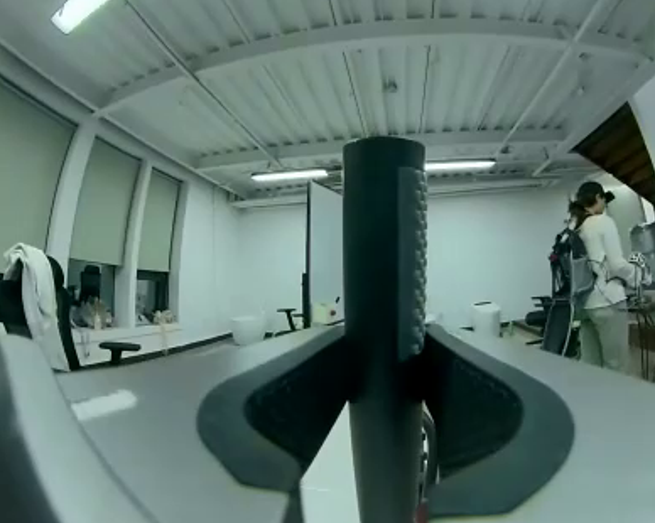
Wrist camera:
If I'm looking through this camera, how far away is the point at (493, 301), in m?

It's roughly 3.754 m from the lens.

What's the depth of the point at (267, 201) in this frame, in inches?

Estimated at 183.2 in.

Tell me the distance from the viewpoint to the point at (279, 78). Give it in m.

2.037 m from the camera.

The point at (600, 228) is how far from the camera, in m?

The depth is 0.925 m.

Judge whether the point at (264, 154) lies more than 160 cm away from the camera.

yes

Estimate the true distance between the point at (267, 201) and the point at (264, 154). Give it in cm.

It's about 134.2 cm.

